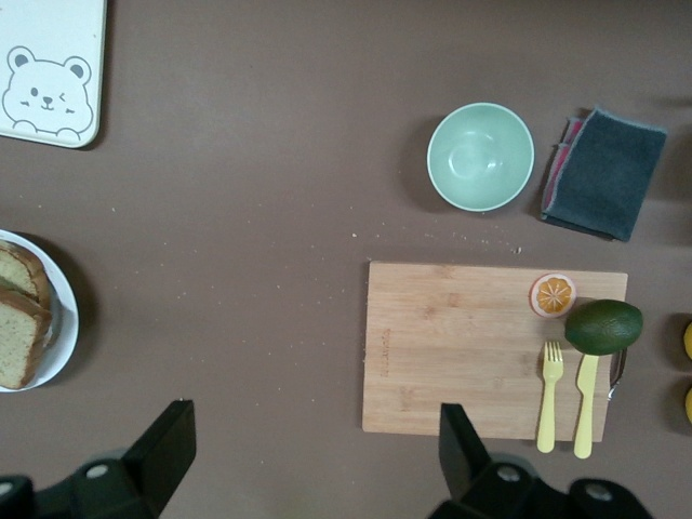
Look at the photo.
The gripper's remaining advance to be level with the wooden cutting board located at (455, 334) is 376 mm.
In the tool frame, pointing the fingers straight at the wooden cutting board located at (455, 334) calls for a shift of 155 mm to the right and 81 mm down.
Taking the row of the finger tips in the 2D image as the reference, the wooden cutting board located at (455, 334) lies above it.
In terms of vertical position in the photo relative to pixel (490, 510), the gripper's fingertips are further up.
